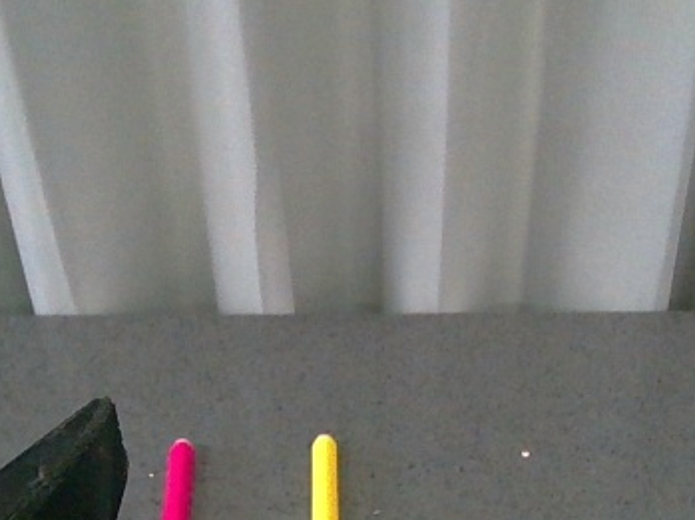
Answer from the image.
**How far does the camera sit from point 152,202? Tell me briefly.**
Somewhere near 66.5 centimeters.

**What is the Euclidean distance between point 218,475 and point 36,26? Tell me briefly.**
Straight line: 32.6 centimeters.

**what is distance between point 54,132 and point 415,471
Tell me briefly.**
I get 35.4 centimeters.

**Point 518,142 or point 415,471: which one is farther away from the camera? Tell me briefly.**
I think point 518,142.

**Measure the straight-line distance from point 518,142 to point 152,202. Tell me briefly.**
Just about 30.3 centimeters.

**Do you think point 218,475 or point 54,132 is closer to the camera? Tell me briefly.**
That would be point 218,475.

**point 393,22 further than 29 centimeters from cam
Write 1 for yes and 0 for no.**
1

